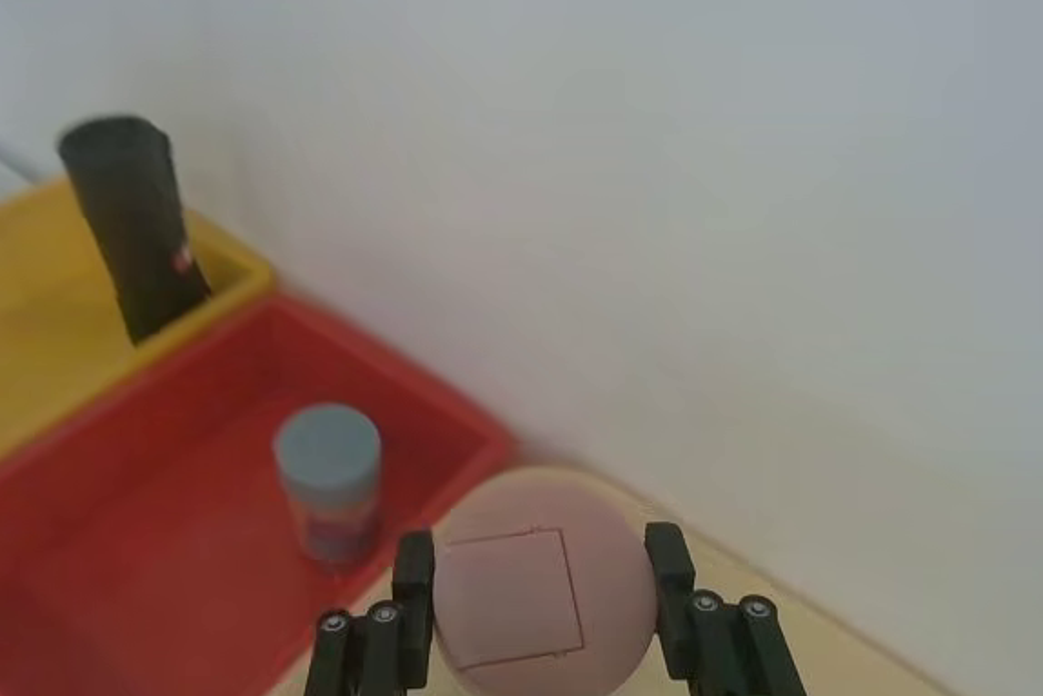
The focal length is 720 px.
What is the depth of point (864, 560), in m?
0.308
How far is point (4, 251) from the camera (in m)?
0.452
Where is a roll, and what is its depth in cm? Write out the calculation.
Position in the image: (133, 240)
Opposite edges: (102, 117), (180, 319)
Apparent size = sqrt((180 - 102)^2 + (319 - 117)^2) = 217 px
Physical size: about 10.9 cm
Distance from the camera = focal length * physical size / apparent size = 720 * 10.9 / 217 = 36.2 cm
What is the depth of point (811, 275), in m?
0.248
